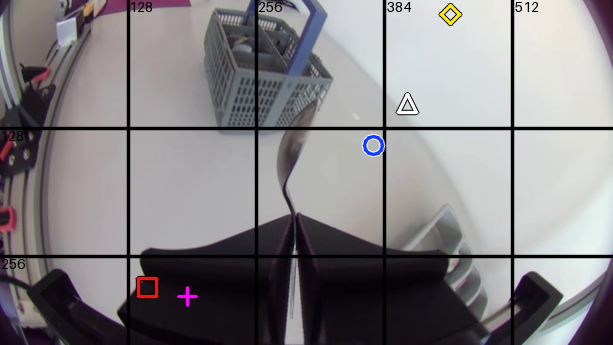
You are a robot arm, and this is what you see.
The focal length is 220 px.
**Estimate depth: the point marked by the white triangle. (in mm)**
About 651 mm from the camera.

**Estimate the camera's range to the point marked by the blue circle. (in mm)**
The point marked by the blue circle sits about 468 mm away.

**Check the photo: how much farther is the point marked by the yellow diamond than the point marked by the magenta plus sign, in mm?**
Approximately 394 mm.

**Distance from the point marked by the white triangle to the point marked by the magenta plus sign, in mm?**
Straight line: 763 mm.

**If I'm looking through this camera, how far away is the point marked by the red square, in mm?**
Estimated at 36 mm.

